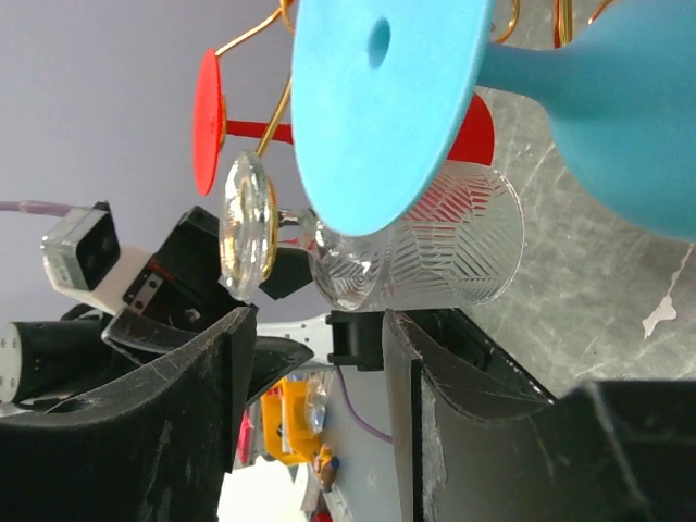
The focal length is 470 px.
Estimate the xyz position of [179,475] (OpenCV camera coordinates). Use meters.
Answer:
(-0.029, 0.036, 0.079)

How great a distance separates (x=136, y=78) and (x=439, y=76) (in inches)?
26.31

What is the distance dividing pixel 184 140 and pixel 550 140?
49.3 cm

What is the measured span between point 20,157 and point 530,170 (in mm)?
648

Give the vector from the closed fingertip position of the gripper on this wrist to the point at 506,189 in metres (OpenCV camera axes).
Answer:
(0.077, -0.048, 0.054)

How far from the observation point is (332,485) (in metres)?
0.943

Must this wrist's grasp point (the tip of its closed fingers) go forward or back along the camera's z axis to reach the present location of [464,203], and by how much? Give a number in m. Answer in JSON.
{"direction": "forward", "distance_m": 0.044}

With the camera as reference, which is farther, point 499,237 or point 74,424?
point 499,237

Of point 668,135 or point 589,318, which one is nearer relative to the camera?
point 668,135

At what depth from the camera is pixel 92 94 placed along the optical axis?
0.615m

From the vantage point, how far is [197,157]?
26.8cm

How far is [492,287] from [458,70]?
0.504 feet

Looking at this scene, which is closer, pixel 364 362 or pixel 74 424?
pixel 74 424

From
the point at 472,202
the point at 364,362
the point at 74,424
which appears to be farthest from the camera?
the point at 364,362

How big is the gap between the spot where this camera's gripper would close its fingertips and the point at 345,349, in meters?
0.424

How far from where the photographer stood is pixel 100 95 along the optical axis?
2.033 ft

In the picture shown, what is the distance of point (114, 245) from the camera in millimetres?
319

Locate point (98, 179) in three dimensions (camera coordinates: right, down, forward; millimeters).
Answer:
(-361, -117, 668)

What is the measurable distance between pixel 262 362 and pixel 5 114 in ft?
1.817

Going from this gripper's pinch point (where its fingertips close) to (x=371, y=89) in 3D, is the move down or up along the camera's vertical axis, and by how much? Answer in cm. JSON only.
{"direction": "up", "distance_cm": 5.1}

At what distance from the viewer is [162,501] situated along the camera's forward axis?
72 mm

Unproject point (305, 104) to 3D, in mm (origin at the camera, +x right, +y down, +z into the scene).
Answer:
(-11, -38, 115)

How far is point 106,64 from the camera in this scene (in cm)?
60.6

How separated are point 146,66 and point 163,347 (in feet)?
1.611

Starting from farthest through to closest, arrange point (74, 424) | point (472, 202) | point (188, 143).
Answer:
point (188, 143), point (472, 202), point (74, 424)

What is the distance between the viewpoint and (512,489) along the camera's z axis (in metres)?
0.051

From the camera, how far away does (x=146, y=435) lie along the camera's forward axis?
6.5 centimetres
